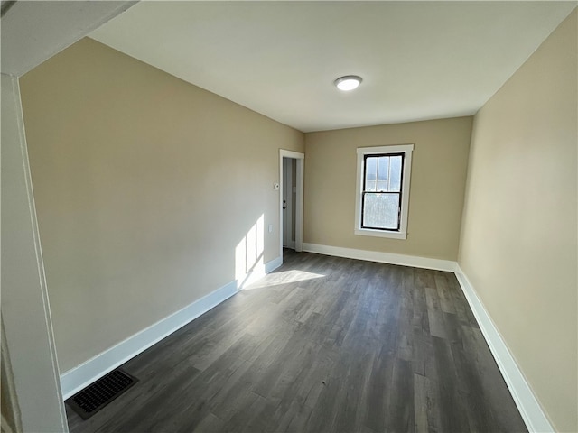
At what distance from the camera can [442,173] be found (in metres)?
4.03

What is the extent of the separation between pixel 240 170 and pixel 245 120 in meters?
0.67

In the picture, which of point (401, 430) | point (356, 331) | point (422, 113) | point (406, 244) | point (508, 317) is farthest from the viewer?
point (406, 244)

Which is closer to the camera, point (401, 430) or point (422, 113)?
point (401, 430)

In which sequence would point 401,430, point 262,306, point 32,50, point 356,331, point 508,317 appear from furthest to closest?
point 262,306, point 356,331, point 508,317, point 401,430, point 32,50

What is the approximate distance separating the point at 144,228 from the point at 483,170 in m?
3.71

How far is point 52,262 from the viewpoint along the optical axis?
1.65m

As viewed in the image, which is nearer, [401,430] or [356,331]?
[401,430]

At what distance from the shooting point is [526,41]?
1740 millimetres

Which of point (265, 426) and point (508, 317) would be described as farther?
point (508, 317)

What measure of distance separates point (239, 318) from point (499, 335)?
2.42 meters

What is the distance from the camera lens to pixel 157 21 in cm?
155

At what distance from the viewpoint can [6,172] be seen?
56 centimetres

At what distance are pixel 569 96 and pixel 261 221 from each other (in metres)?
3.22

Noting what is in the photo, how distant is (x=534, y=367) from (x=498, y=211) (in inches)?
54.4

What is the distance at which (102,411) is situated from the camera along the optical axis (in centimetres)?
164

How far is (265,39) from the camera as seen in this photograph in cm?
174

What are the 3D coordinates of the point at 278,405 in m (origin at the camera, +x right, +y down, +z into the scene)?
(-0.07, 1.27, 1.70)

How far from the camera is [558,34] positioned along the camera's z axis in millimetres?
1568

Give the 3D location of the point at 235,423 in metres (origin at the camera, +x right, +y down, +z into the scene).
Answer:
(-0.33, 1.29, 1.58)

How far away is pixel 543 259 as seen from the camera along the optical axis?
5.25 feet

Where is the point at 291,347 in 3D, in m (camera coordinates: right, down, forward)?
(0.02, 1.19, 2.30)

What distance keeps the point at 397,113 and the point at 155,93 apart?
3060 mm
